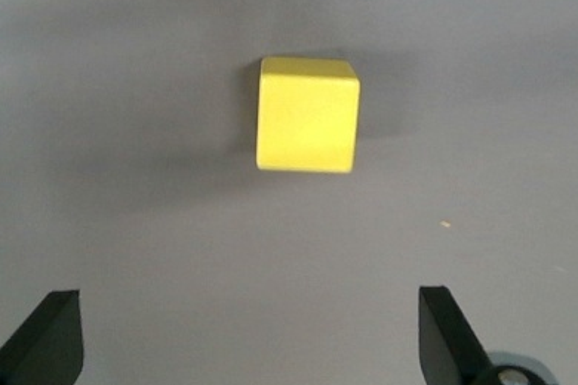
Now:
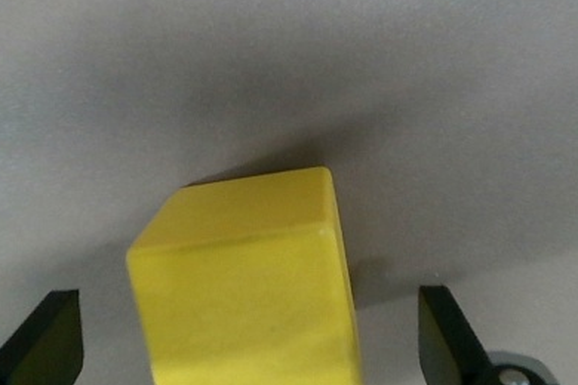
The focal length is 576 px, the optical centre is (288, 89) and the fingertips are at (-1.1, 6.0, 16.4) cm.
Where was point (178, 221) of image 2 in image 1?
[280, 66]
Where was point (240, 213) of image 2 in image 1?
[313, 69]
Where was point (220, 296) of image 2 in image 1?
[302, 103]
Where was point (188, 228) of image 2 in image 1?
[289, 67]
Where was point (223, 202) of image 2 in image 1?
[300, 62]
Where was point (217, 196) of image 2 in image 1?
[295, 61]
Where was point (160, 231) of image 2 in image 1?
[274, 67]
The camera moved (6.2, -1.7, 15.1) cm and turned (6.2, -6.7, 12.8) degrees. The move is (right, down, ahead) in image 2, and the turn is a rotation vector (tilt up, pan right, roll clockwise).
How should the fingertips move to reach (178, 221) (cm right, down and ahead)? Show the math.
Same point in image 1: (280, 66)
Lens distortion: small
With the camera's turn undone = (280, 66) rotated by (-6.2, 6.7, -12.8) degrees = (349, 123)
Disparity in x = 349 − 178 = 171 px
Pixels from centre = 349 − 288 = 61 px
Depth = (focal length × move right − pixels from centre × move ahead) / disparity = (576 × 6.2 − 61 × 15.1) / 171 = (3571.2 − 921.1) / 171 = 2650.1 / 171 = 15.5 cm
Right of the camera = (x − centre x) × depth / focal length = (178 − 288) × 15.5 / 576 = -3.0 cm
Down from the camera = (y − centre y) × depth / focal length = (221 − 89) × 15.5 / 576 = 3.6 cm
Offset = (right, down, depth) − fingertips = (-3.0, 3.6, 15.5) − (-1.1, 6.0, 16.4) = (-1.9, -2.4, -0.9) cm
Is that point where the fingertips would close? no
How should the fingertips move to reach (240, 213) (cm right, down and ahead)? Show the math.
Same point in image 1: (313, 69)
Lens distortion: small
With the camera's turn undone = (313, 69) rotated by (-6.2, 6.7, -12.8) degrees = (383, 118)
Disparity in x = 383 − 240 = 143 px
Pixels from centre = 383 − 288 = 95 px
Depth = (focal length × move right − pixels from centre × move ahead) / disparity = (576 × 6.2 − 95 × 15.1) / 143 = (3571.2 − 1434.5) / 143 = 2136.7 / 143 = 14.9 cm
Right of the camera = (x − centre x) × depth / focal length = (240 − 288) × 14.9 / 576 = -1.2 cm
Down from the camera = (y − centre y) × depth / focal length = (213 − 89) × 14.9 / 576 = 3.2 cm
Offset = (right, down, depth) − fingertips = (-1.2, 3.2, 14.9) − (-1.1, 6.0, 16.4) = (-0.1, -2.8, -1.5) cm
Is that point where the fingertips would close? no
